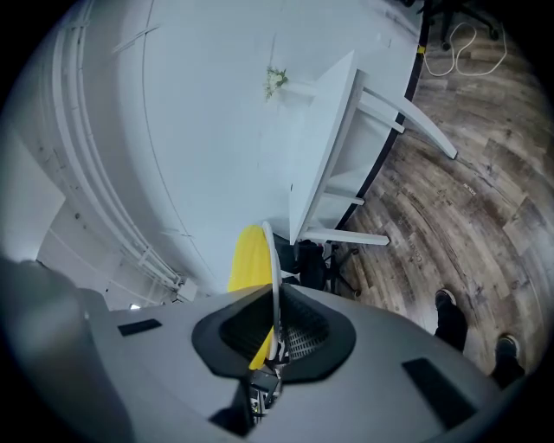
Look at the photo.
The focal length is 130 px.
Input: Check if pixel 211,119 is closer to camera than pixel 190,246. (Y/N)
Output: Y.
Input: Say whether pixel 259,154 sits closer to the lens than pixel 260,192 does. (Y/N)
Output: Y.
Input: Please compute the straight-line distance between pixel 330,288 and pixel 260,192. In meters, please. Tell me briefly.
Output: Straight-line distance, pixel 330,288 to pixel 260,192: 1.39 metres.
